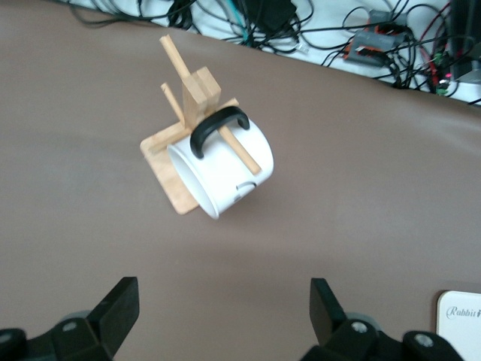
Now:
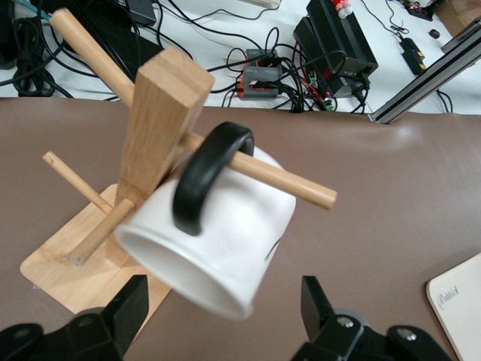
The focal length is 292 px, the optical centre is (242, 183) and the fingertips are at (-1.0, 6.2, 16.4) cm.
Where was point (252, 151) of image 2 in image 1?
[247, 125]
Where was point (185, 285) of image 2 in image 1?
[190, 186]
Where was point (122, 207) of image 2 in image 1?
[186, 131]
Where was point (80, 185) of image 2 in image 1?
[176, 108]
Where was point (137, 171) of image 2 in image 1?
[189, 118]
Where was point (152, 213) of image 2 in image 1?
[185, 144]
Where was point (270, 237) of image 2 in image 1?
[240, 176]
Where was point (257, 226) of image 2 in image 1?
[232, 166]
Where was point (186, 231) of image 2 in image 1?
[195, 155]
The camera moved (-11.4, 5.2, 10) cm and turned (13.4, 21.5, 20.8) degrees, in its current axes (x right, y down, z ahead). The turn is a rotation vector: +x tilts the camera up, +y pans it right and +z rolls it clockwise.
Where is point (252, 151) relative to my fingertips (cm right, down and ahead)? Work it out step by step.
In image 1: (247, 125)
Lens distortion: small
With the camera's turn undone = (247, 125) rotated by (-13.4, -21.5, -20.8) degrees = (126, 215)
Parallax in x = 126 - 252 = -126 px
Pixels from centre = 126 - 242 = -116 px
Depth = (focal length · move right - pixels from centre · move ahead) / parallax = (292 · (-11.4) - (-116) · 10) / (-126) = (-3328.8 - (-1160)) / (-126) = -2168.8 / (-126) = 17.2 cm
Right of the camera = (x - centre x) · depth / focal length = (252 - 242) · 17.2 / 292 = 0.6 cm
Down from the camera = (y - centre y) · depth / focal length = (151 - 183) · 17.2 / 292 = -1.9 cm
From the fingertips = (right, down, depth) - fingertips = (0.6, -1.9, 17.2) - (-1.0, 6.2, 16.4) = (1.6, -8.1, 0.8) cm
Is that point where the fingertips would close? no
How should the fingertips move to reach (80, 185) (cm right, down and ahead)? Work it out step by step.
In image 1: (176, 108)
Lens distortion: small
With the camera's turn undone = (176, 108) rotated by (-13.4, -21.5, -20.8) degrees = (34, 225)
Parallax in x = 34 - 80 = -46 px
Pixels from centre = 34 - 242 = -208 px
Depth = (focal length · move right - pixels from centre · move ahead) / parallax = (292 · (-11.4) - (-208) · 10) / (-46) = (-3328.8 - (-2080)) / (-46) = -1248.8 / (-46) = 27.1 cm
Right of the camera = (x - centre x) · depth / focal length = (80 - 242) · 27.1 / 292 = -15.0 cm
Down from the camera = (y - centre y) · depth / focal length = (185 - 183) · 27.1 / 292 = 0.2 cm
From the fingertips = (right, down, depth) - fingertips = (-15.0, 0.2, 27.1) - (-1.0, 6.2, 16.4) = (-14.0, -6.0, 10.7) cm
Is that point where the fingertips would close? no
